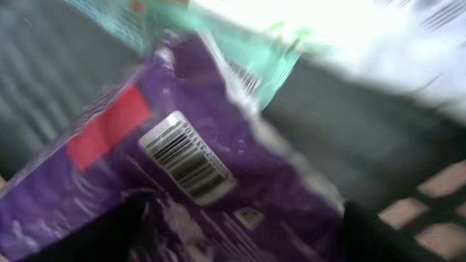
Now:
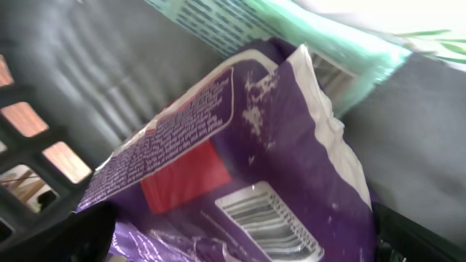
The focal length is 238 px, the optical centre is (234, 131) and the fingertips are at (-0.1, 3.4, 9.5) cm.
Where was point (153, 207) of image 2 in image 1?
[80, 162]
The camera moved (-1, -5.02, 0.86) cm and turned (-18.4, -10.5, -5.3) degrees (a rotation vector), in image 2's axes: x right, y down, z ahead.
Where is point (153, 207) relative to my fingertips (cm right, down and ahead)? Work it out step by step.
In image 1: (80, 162)
Lens distortion: small
With the camera's turn undone = (80, 162) rotated by (18.4, 10.5, 5.3) degrees = (135, 74)
Parallax in y = 74 − 207 = -133 px
Pixels from centre = 74 − 131 = -57 px
Depth = (focal length × move down − pixels from centre × move ahead) / parallax = (238 × (-5.02) − (-57) × 0.86) / (-133) = (-1194.76 − (-49.02)) / (-133) = -1145.74 / (-133) = 8.6 cm
Right of the camera = (x − centre x) × depth / focal length = (153 − 234) × 8.6 / 238 = -2.9 cm
Down from the camera = (y − centre y) × depth / focal length = (207 − 131) × 8.6 / 238 = 2.7 cm
From the fingertips = (right, down, depth) − fingertips = (-2.9, 2.7, 8.6) − (-0.1, 3.4, 9.5) = (-2.8, -0.7, -0.9) cm
Between the fingers? maybe
